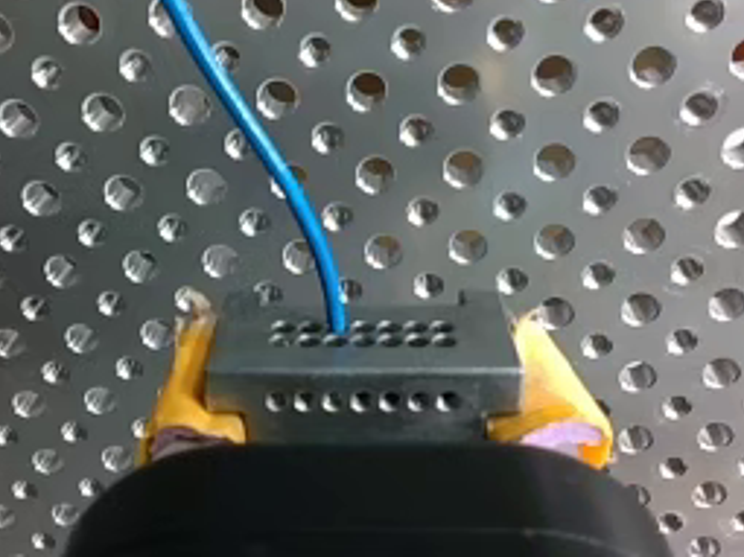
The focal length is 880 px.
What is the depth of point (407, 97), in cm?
19.3
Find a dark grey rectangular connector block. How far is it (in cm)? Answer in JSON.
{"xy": [407, 380], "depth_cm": 11.7}
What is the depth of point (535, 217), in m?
0.20
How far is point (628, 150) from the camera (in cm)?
19.5
